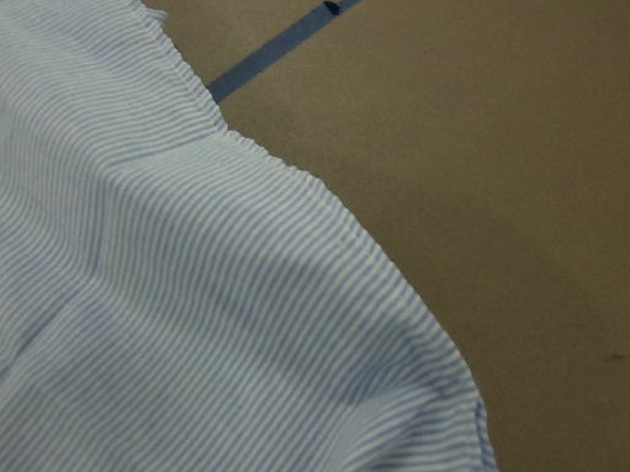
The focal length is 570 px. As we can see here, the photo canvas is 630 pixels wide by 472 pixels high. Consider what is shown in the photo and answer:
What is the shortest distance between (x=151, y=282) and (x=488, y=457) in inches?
4.26

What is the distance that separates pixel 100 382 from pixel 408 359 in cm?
9.4

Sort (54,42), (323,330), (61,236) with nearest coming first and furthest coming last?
(323,330) < (61,236) < (54,42)

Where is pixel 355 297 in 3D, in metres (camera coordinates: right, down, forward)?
(0.011, 0.017, 0.156)

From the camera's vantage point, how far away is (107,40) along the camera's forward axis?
207 millimetres

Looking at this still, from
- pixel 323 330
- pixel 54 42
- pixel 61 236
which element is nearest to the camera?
pixel 323 330

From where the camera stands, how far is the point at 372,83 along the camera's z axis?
21.5 centimetres

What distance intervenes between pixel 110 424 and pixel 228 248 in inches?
2.59

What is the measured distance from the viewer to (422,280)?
0.616ft

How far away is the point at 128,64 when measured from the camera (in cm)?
20.2

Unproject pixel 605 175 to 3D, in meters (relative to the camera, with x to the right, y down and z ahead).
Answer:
(0.096, -0.020, 0.194)

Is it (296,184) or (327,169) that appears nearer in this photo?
(296,184)

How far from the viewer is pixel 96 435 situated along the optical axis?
0.555 ft

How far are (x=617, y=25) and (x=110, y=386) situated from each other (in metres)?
0.218

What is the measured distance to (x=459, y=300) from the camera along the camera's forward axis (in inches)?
7.26

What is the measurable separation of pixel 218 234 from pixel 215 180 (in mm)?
18

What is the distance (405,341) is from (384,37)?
12.5cm

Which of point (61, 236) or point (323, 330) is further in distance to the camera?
point (61, 236)

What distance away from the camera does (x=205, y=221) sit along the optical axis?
164 millimetres

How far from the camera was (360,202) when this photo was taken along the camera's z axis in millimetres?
199

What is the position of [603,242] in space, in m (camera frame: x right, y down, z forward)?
(0.091, 0.002, 0.186)

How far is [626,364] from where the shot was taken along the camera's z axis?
0.172 meters
